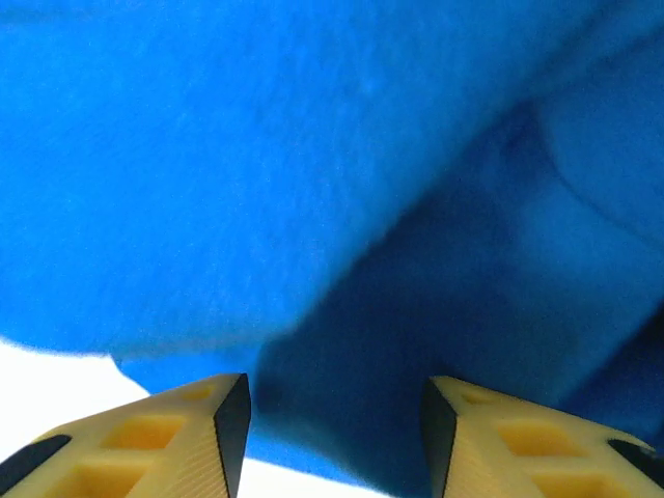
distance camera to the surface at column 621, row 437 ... 6 centimetres.
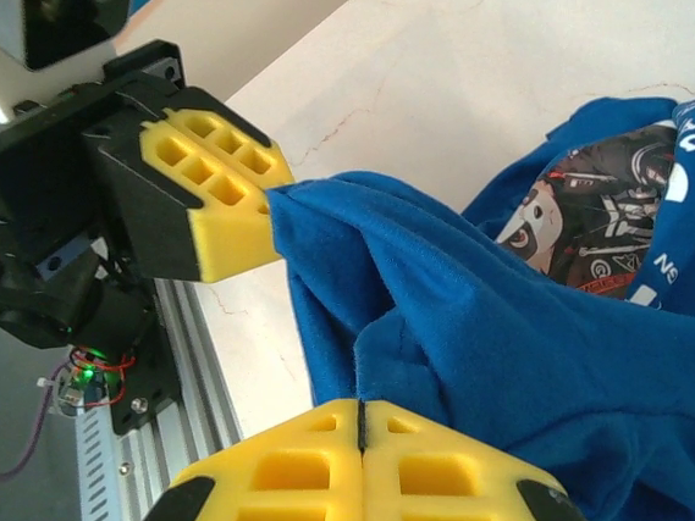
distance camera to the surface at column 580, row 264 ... 26 centimetres.
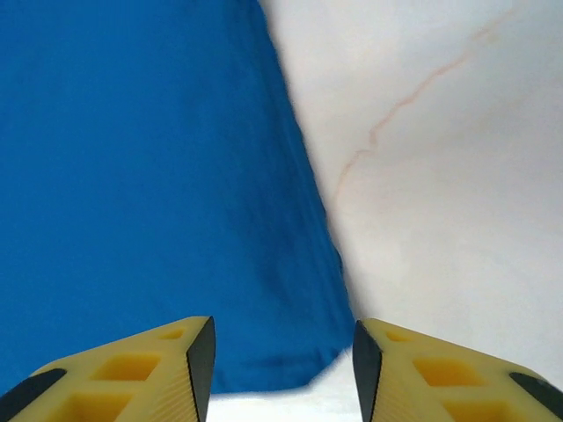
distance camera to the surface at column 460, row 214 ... 18 centimetres.
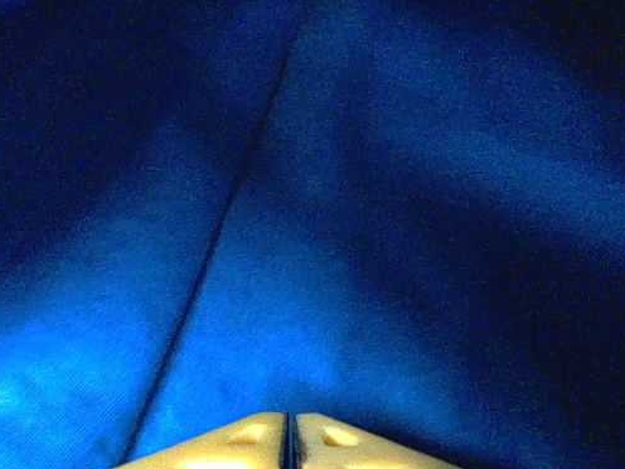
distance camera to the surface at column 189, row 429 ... 9 centimetres.
